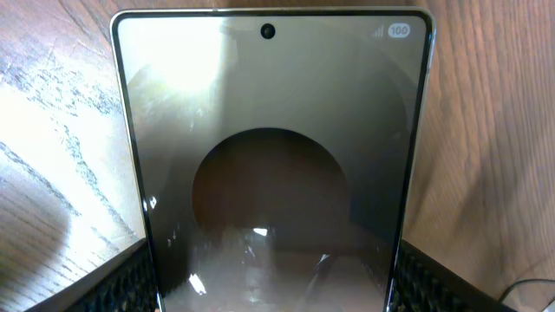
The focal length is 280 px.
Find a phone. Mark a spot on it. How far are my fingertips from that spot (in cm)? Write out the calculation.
Where the fingertips would meet: at (276, 256), depth ≈ 9.5 cm
Phone: at (272, 94), depth ≈ 7.5 cm
Forward = object depth − fingertip depth = 7.5 − 9.5 = -2.0 cm
Right of the fingertips ≈ -0.1 cm
Down from the fingertips ≈ -5.0 cm
Total distance = √(forward² + right² + down²) = √((-2.0)² + (-0.1)² + (-5.0)²) = 5.4 cm
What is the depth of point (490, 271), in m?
0.368
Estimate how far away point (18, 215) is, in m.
0.169
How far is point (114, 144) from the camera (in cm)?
17.3
